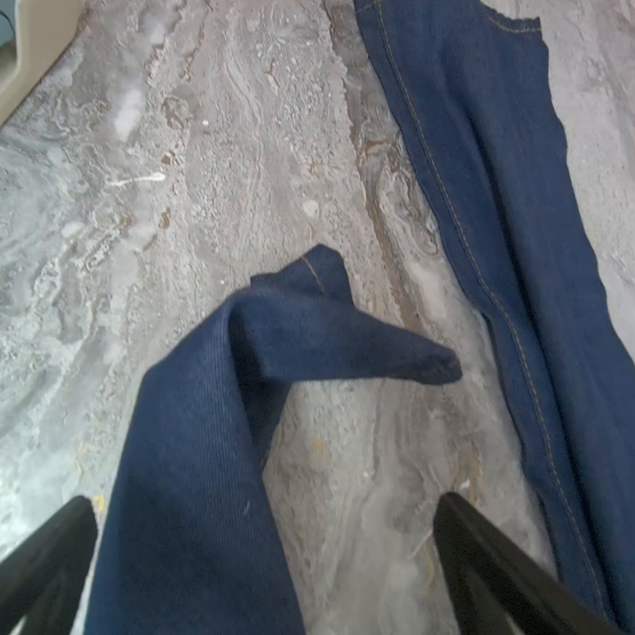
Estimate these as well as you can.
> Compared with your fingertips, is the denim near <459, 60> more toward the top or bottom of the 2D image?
The denim near <459, 60> is nearer the top of the 2D image than the fingertips.
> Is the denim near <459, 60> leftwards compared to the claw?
No.
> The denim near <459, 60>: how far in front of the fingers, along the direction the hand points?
In the pointing direction, the distance still to close between the jaws and the denim near <459, 60> is 22.6 cm.
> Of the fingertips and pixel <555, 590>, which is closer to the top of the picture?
The fingertips are closer to the top edge than pixel <555, 590>.
